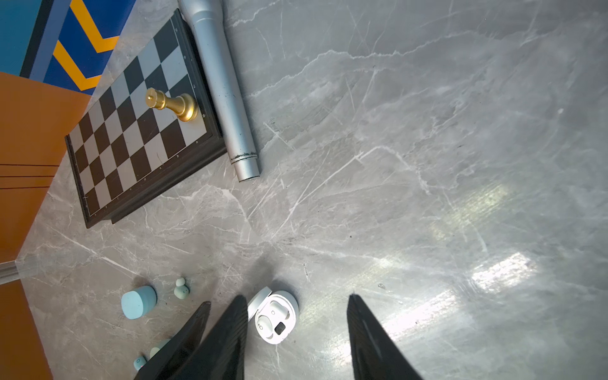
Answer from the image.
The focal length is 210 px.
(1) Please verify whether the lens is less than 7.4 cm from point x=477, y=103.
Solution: no
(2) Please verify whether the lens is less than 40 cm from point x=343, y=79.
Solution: yes
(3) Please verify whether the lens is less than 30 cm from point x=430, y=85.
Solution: yes
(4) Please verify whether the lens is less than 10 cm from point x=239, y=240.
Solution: no
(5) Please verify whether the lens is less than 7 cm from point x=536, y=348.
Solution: no
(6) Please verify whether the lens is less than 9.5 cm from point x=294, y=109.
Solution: no
